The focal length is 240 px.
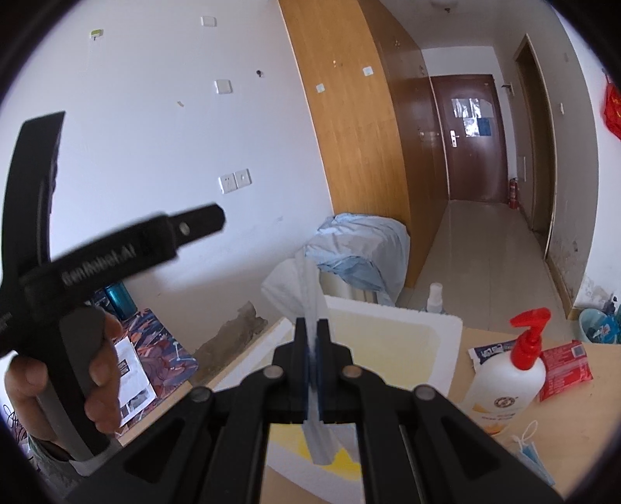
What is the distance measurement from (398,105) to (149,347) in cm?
173.1

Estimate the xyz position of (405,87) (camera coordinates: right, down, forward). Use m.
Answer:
(0.726, -1.357, 1.342)

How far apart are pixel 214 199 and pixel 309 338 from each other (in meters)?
1.07

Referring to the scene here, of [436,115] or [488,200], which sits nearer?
[436,115]

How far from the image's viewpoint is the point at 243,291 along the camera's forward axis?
1.21 meters

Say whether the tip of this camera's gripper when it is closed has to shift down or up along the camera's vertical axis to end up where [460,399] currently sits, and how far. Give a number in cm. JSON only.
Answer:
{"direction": "down", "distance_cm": 15.1}

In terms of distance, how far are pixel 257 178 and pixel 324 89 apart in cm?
80.9

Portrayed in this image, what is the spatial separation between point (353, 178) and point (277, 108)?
689 mm

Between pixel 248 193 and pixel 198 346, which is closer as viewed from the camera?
pixel 198 346

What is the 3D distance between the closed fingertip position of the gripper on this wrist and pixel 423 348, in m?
0.13

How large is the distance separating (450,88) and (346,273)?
3.42 meters

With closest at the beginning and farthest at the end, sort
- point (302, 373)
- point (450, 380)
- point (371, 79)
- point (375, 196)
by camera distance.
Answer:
1. point (302, 373)
2. point (450, 380)
3. point (371, 79)
4. point (375, 196)

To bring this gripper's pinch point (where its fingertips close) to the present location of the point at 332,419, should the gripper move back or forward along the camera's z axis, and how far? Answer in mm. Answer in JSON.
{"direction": "back", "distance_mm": 66}

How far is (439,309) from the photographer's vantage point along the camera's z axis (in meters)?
0.29

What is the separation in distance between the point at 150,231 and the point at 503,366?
0.26 meters

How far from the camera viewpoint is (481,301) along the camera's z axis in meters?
1.31

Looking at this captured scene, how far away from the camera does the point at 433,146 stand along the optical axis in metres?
2.17

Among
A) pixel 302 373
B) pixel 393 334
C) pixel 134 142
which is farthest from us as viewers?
pixel 134 142

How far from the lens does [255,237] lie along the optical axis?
1236mm

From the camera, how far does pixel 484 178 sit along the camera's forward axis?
2.75 m

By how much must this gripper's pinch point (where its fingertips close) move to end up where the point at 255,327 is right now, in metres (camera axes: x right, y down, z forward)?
(-0.316, 0.324, 1.163)

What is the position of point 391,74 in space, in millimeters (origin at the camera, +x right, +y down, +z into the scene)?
(522, -1237, 1113)

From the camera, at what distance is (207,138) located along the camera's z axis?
3.030 feet

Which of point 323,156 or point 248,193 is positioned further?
point 323,156

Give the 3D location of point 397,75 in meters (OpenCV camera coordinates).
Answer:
(0.614, -1.340, 1.210)

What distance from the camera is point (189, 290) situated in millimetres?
966

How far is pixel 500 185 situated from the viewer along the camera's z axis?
2628mm
